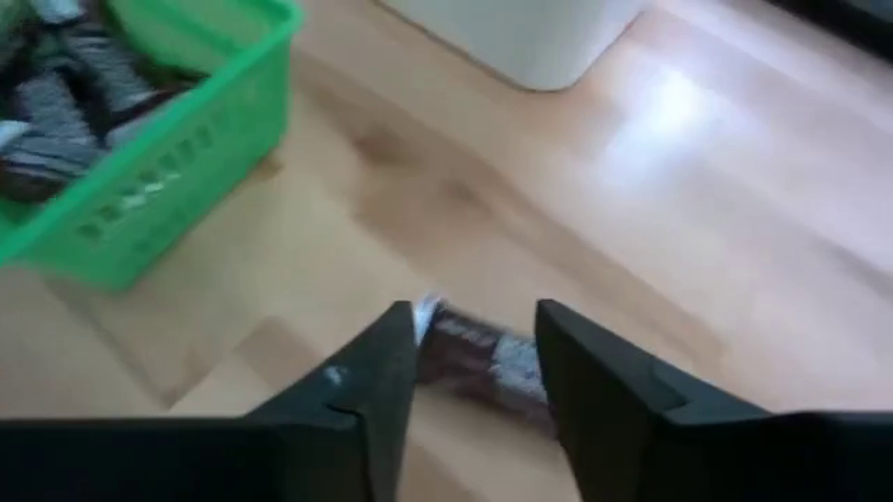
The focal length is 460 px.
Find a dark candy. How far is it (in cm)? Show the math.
Pixel: (480, 364)
Endpoints: (473, 400), (501, 327)
Apparent size = √((501 - 473)² + (400 - 327)²) = 78 px
True size ≈ 2.6 cm
Depth = focal length × true size / apparent size = 460 × 2.6 / 78 = 15.3 cm
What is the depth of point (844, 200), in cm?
20.6
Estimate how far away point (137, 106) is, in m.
0.159
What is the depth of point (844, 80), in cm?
24.5
